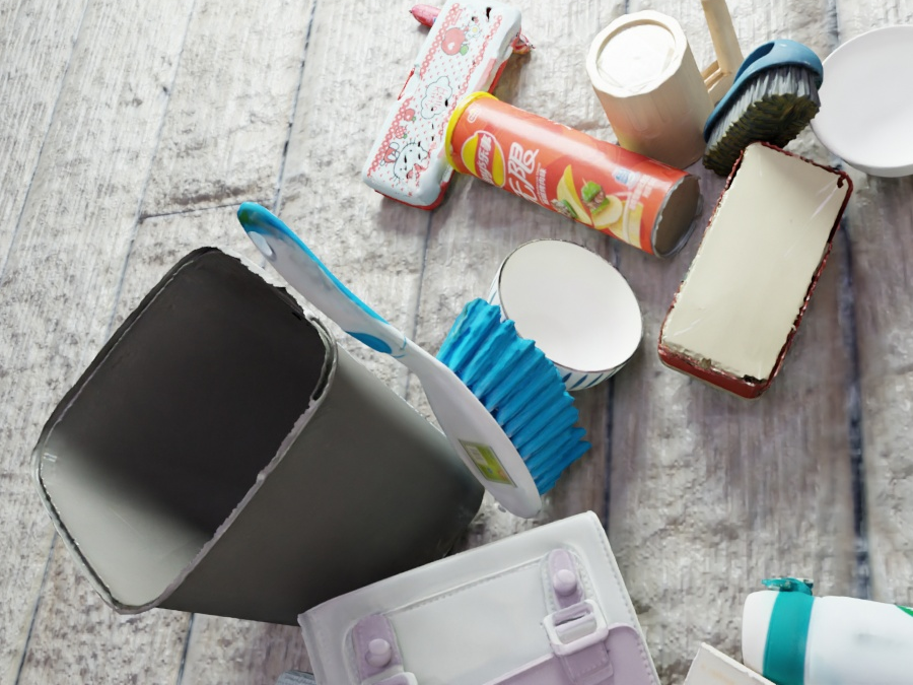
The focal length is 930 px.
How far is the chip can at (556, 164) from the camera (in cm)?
75.2
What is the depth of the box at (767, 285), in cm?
65.0
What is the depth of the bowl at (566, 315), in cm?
69.3
